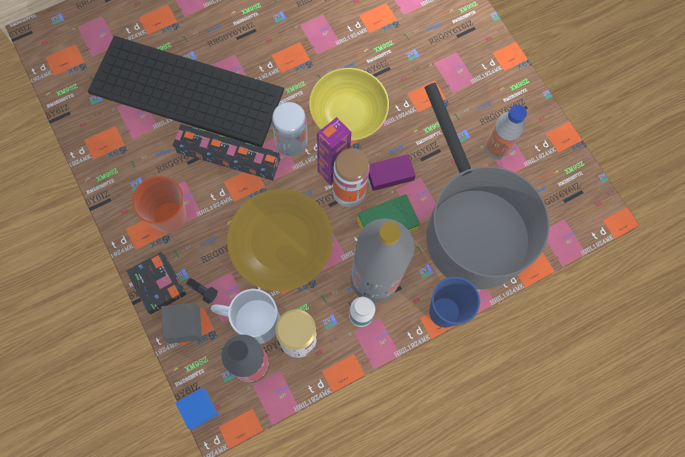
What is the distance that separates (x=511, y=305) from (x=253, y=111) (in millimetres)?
1227

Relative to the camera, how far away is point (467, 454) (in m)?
2.128

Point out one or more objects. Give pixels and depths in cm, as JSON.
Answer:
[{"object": "box", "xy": [227, 152], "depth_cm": 132.8}, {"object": "jar", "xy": [290, 128], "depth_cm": 126.0}]

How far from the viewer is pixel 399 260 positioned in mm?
1056

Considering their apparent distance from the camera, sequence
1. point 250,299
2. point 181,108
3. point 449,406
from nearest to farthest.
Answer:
point 250,299 < point 181,108 < point 449,406

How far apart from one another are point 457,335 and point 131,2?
1.362 m

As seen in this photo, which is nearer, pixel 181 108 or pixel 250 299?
pixel 250 299

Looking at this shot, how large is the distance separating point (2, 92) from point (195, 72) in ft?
4.428

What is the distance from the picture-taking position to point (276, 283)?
1.284 meters

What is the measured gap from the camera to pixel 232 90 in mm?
1387

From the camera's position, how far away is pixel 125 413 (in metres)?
2.135

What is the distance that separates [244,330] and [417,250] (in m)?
0.348

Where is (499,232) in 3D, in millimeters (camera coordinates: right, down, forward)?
(295, 7, 1333)

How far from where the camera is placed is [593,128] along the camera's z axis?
2444 millimetres

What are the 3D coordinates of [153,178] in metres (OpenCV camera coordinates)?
(-0.331, -0.087, 1.243)

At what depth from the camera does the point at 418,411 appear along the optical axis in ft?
7.086

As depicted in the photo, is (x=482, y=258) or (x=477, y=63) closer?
(x=482, y=258)

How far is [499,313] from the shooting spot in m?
2.252
